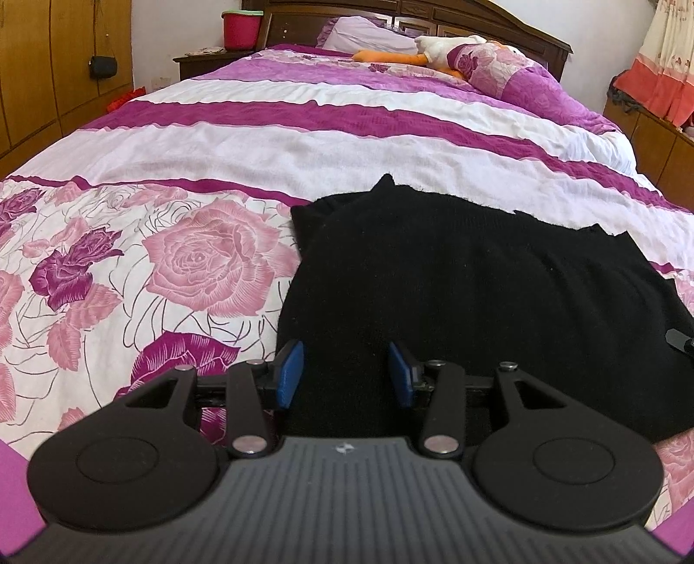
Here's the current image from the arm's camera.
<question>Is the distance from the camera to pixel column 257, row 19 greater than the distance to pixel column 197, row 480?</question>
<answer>Yes</answer>
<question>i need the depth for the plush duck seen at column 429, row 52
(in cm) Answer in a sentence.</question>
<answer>The range from the camera to the plush duck seen at column 429, row 52 is 120 centimeters.</answer>
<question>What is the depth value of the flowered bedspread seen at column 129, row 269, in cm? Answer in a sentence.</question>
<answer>The camera sees the flowered bedspread seen at column 129, row 269 at a depth of 19 centimeters.</answer>
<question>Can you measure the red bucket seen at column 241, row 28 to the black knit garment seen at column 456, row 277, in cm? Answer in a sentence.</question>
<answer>Taking depth into account, the red bucket seen at column 241, row 28 and the black knit garment seen at column 456, row 277 are 196 centimeters apart.</answer>
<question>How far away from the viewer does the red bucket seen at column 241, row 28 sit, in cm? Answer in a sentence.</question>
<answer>The distance from the camera to the red bucket seen at column 241, row 28 comes out to 139 centimeters.</answer>
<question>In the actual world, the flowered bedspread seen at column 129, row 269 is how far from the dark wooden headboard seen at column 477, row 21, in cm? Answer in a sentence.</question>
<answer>The segment joining the flowered bedspread seen at column 129, row 269 and the dark wooden headboard seen at column 477, row 21 has a length of 220 centimeters.</answer>
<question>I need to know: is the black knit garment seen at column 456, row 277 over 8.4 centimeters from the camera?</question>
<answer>Yes</answer>
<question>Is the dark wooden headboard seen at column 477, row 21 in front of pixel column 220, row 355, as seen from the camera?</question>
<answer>No</answer>
